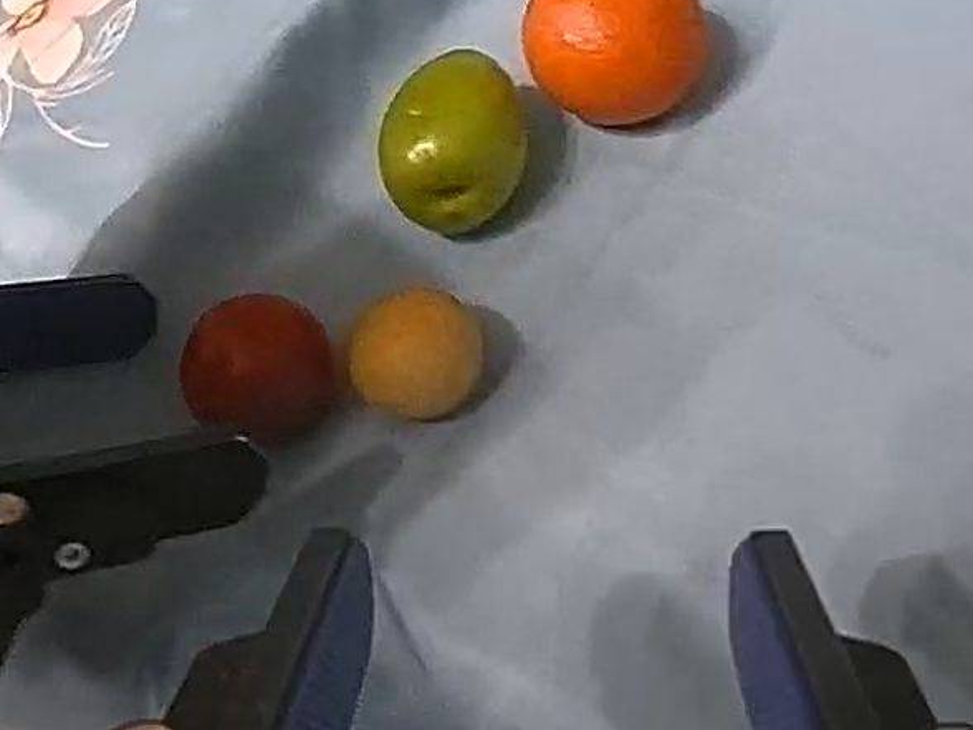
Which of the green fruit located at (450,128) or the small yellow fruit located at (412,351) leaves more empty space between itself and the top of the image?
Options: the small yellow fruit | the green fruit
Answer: the small yellow fruit
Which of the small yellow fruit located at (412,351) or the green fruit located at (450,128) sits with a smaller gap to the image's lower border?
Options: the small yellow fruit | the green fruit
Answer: the small yellow fruit
